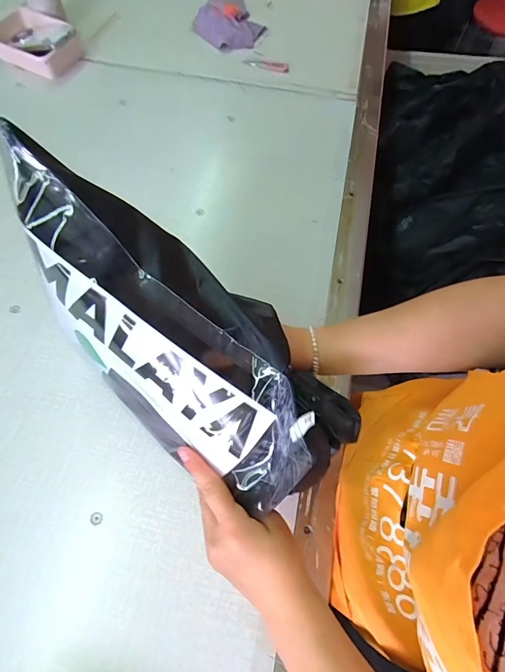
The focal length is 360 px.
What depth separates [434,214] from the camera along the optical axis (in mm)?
934

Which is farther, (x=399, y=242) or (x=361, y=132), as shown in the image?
(x=399, y=242)

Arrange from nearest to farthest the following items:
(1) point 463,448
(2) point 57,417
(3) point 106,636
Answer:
1. (1) point 463,448
2. (3) point 106,636
3. (2) point 57,417

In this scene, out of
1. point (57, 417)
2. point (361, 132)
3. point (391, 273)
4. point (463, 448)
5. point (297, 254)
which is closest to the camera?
point (463, 448)

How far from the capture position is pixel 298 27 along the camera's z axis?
3.172 ft

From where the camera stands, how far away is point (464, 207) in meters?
0.923

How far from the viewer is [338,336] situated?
1.104 feet

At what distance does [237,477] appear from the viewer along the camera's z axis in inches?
11.47

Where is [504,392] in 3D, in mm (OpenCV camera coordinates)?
(160, 36, 230)

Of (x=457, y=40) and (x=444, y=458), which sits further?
(x=457, y=40)

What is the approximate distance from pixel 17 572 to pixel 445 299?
0.542 m

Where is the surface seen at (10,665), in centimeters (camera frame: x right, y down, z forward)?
(-25.4, 34.8, 37.2)

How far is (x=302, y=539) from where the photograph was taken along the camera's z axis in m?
0.426

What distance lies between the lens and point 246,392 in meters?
0.273

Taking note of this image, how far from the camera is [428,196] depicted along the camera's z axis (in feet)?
3.090

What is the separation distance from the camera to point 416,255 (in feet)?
2.961

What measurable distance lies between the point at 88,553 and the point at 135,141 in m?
0.746

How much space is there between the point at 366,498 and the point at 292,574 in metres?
0.119

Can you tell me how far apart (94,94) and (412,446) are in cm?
86.0

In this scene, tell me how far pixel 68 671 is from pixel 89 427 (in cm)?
25.4

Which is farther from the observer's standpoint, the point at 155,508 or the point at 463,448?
the point at 155,508

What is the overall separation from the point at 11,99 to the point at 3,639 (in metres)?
0.931

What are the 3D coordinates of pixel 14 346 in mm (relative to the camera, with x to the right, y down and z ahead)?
(-342, 16, 520)
